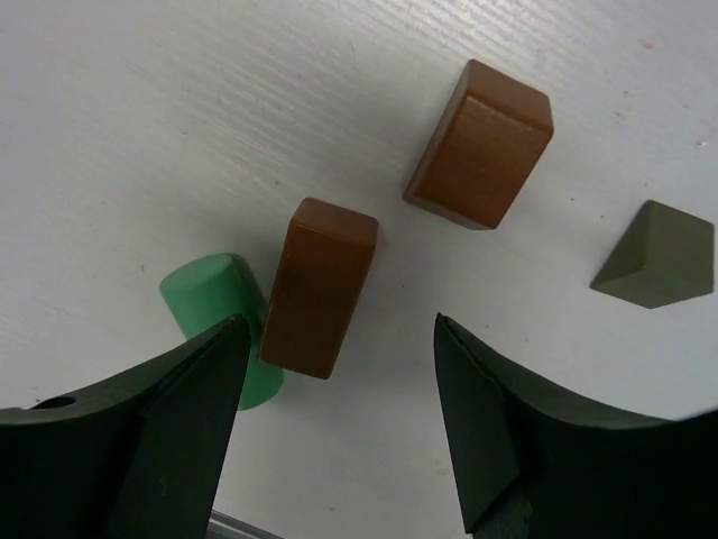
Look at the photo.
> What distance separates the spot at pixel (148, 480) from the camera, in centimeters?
7.9 centimeters.
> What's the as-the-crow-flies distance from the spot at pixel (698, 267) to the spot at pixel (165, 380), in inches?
6.9 inches.
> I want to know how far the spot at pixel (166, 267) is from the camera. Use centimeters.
18.6 centimeters.
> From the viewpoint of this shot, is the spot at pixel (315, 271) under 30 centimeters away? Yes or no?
Yes.
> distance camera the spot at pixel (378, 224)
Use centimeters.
17.1 centimeters.
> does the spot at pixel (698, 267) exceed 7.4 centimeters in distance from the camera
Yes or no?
Yes.
